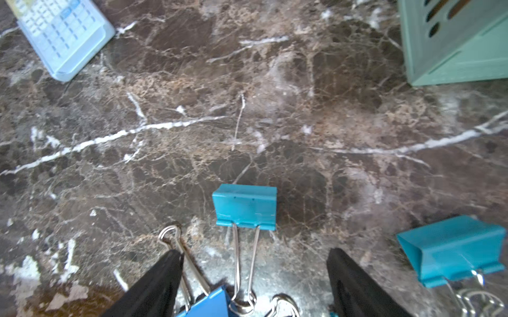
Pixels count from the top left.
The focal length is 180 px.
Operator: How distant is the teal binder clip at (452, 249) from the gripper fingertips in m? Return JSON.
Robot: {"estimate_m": 0.128}
